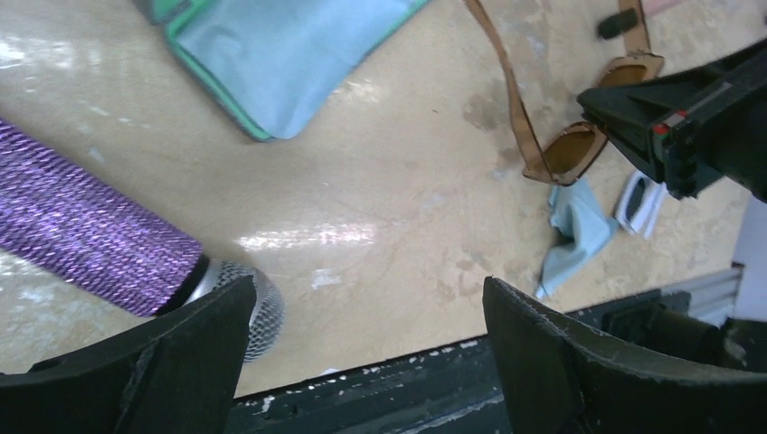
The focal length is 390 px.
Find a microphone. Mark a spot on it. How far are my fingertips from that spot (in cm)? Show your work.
Where the fingertips would meet: pixel (368, 284), depth ≈ 14.8 cm
Microphone: pixel (75, 228), depth ≈ 14.6 cm
Forward = object depth - fingertip depth = 14.6 - 14.8 = -0.2 cm
Right of the fingertips ≈ -11.2 cm
Down from the fingertips ≈ -2.1 cm
Straight-line distance = sqrt(forward^2 + right^2 + down^2) = sqrt((-0.2)^2 + (-11.2)^2 + (-2.1)^2) = 11.4 cm
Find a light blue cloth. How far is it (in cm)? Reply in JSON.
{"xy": [579, 219], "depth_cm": 32.2}
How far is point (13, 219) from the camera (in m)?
0.136
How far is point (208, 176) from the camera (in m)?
0.200
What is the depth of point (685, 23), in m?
0.404
